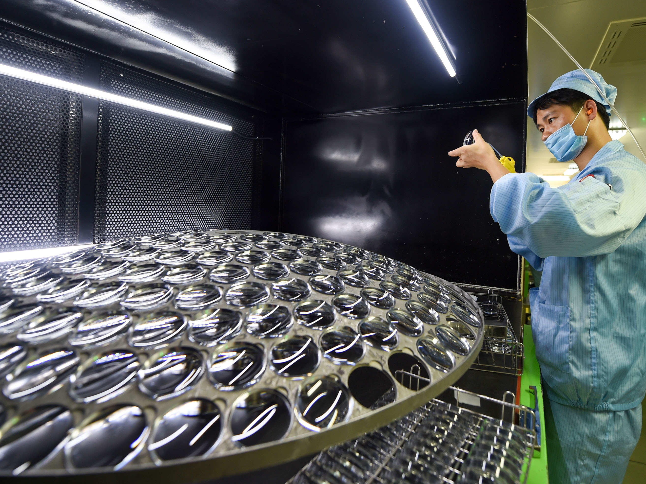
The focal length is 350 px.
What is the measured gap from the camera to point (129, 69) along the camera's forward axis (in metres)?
1.45

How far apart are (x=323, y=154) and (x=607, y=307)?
1.68m

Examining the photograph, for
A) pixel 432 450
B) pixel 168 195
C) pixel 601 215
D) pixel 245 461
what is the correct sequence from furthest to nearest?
pixel 168 195, pixel 601 215, pixel 432 450, pixel 245 461

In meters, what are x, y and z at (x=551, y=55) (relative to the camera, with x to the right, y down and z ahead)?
(1.33, -1.09, 2.10)

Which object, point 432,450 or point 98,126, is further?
point 98,126

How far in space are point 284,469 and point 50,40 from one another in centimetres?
155

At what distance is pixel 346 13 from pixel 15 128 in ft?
3.78

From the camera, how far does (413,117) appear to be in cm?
211

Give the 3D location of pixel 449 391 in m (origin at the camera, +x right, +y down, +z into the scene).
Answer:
(0.41, 0.49, 1.14)

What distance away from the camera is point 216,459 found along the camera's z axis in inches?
14.1

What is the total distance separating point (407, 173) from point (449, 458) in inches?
66.6

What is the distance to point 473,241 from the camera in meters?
2.02

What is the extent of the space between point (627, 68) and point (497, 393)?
2344 mm

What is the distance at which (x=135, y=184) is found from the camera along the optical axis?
153cm

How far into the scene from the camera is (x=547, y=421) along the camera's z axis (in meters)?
1.42

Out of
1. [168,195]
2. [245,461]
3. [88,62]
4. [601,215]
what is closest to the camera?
[245,461]

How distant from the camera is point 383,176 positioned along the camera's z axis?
221 centimetres

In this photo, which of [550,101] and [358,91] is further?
[358,91]

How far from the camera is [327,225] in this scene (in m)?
2.35

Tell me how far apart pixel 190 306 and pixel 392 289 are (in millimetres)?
482

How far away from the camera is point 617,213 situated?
1.05 meters

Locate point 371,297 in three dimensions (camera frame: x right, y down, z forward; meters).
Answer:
(0.11, 0.12, 0.78)
